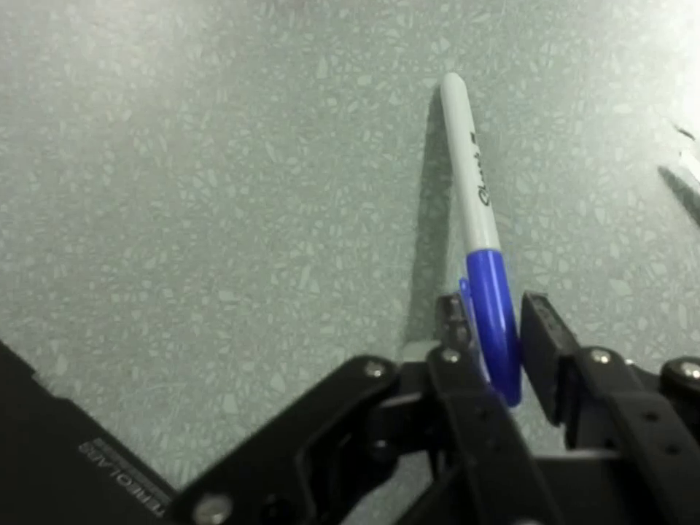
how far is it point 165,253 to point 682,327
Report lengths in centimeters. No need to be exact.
About 21 cm
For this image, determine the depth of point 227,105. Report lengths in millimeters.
About 242 mm
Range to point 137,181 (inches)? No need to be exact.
About 10 in
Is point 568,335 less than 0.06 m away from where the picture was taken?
Nope
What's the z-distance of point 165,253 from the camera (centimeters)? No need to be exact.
About 24 cm
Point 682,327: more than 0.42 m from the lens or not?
Nope
